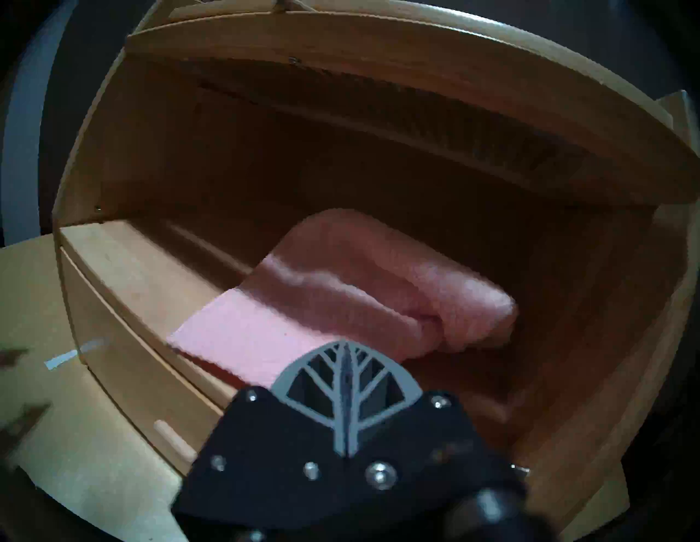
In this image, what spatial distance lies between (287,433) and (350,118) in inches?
10.57

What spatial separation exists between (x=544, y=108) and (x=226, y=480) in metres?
0.14

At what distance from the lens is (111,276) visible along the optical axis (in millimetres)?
163

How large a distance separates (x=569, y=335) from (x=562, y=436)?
0.06m

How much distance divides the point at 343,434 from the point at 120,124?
29.5 cm

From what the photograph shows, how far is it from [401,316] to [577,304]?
0.365 ft

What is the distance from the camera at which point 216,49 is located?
5.30 inches

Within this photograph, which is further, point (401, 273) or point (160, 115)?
point (160, 115)

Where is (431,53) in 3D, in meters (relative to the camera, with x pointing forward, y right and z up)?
(0.087, 0.032, 0.080)

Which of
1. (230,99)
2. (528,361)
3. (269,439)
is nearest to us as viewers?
(269,439)

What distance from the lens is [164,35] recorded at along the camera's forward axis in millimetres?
140

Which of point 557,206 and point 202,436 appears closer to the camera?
point 202,436

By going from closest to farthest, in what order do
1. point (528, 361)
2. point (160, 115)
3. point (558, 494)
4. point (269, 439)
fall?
point (269, 439) < point (558, 494) < point (528, 361) < point (160, 115)

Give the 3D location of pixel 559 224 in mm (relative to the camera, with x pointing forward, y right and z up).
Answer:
(223, 198, 41)

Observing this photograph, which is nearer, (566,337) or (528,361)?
(566,337)

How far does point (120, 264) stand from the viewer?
0.584 ft

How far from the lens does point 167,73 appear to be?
8.23 inches

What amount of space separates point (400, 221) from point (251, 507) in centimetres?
42.3

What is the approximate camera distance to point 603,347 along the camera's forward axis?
106 mm

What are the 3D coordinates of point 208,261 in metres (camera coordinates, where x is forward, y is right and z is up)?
(0.221, -0.118, 0.006)

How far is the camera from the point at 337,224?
22.2cm

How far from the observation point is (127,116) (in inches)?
7.80

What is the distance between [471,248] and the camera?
40.1cm
